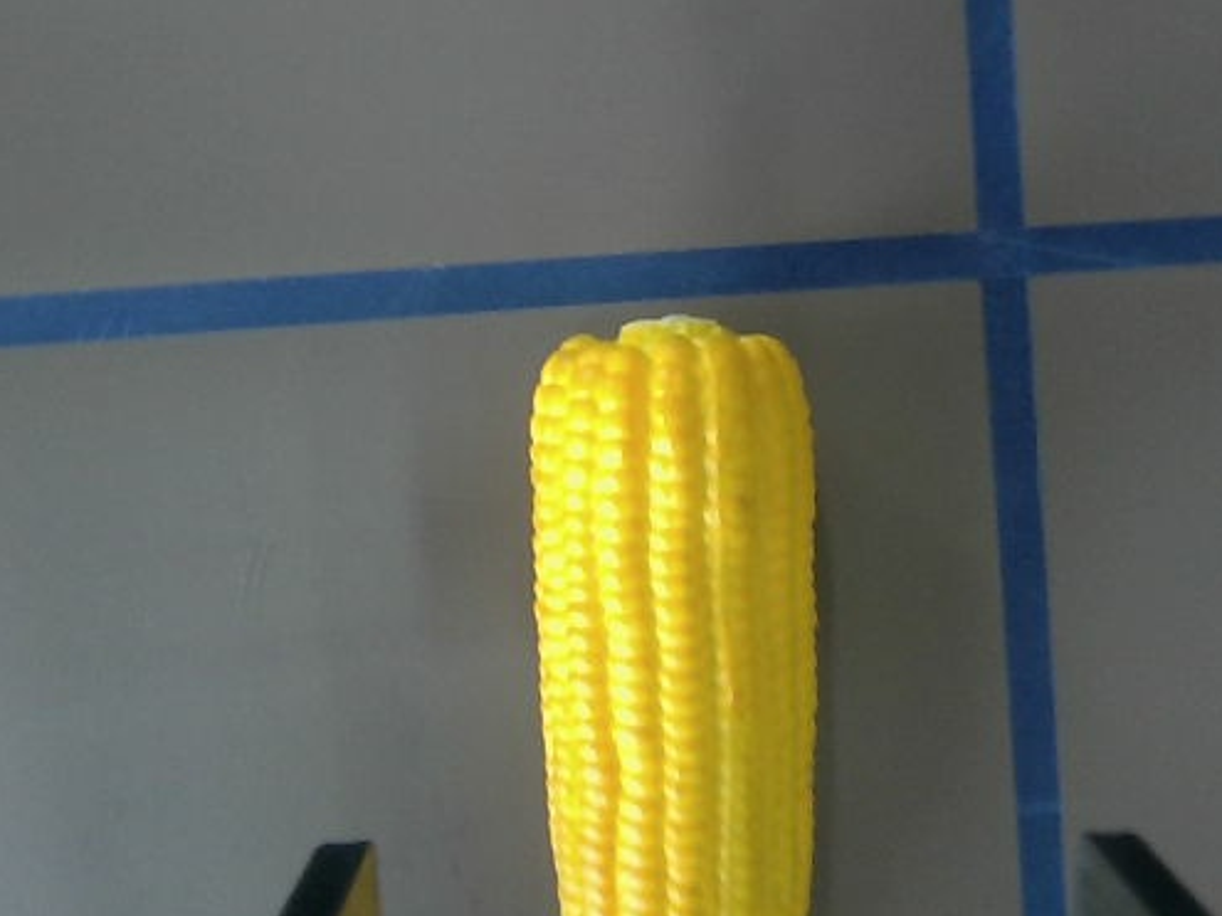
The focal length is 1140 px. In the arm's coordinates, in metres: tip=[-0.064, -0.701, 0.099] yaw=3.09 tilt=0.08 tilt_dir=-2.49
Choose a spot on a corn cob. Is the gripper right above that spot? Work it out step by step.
Corn cob: at (672, 697)
Going straight down, the gripper lands at: (688, 776)
Gap right in the image ≈ -0.003 m
Gap up in the image ≈ 0.014 m
Image right, in the arm's axes = (cos(yaw), sin(yaw)) = (cos(3.09), sin(3.09)) = (-0.999, 0.052)
Image up, in the arm's axes = (-sin(yaw), cos(yaw)) = (-0.052, -0.999)
Move = gap right · image right + gap up · image up = -0.003 · (-0.999, 0.052) + 0.014 · (-0.052, -0.999) = (0.002, -0.014) m
Target = tip + move = (-0.064, -0.701) + (0.002, -0.014) = (-0.062, -0.715) m
Length of the move = √(0.002² + (-0.014)²) = 0.014 m
Lined up (within 0.02 m)? 0.014 < 0.02, so yes
